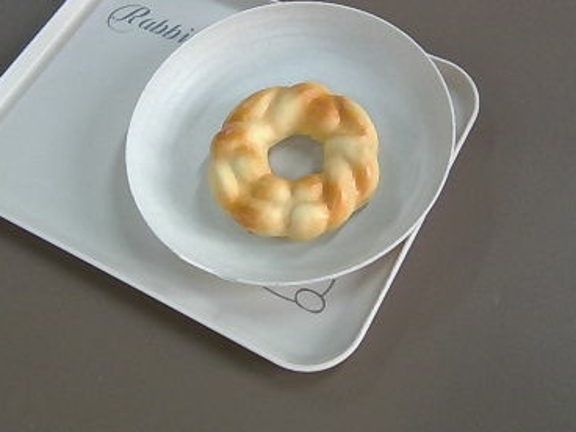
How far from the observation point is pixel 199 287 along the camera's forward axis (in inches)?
16.78

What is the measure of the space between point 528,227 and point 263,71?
0.20 m

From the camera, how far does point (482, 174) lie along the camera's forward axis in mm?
434

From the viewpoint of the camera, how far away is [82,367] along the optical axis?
0.42m

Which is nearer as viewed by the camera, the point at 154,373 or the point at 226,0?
the point at 154,373

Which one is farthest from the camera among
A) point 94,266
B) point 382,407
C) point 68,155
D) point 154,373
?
point 68,155

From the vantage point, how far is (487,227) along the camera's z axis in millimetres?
418

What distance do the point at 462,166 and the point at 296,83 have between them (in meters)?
0.11

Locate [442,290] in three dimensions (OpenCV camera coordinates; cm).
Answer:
(8.7, 4.2, 40.6)

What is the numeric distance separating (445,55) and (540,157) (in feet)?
0.32

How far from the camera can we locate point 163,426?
39.6 centimetres

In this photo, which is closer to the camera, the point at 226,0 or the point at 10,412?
the point at 10,412

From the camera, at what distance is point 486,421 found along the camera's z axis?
0.37 metres

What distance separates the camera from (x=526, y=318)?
1.288ft

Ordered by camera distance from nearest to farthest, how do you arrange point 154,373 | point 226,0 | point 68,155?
point 154,373, point 68,155, point 226,0

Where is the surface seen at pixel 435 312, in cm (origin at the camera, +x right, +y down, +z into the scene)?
(8.2, 5.3, 40.1)

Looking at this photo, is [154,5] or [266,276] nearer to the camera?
[266,276]

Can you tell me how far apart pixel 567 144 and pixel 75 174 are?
1.020 ft

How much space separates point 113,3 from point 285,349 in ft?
0.97

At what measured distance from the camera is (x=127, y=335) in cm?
42.2

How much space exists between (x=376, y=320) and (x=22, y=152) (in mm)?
262

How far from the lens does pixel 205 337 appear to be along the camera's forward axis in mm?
415

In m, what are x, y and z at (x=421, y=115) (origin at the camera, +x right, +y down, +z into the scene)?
(0.082, -0.062, 0.441)
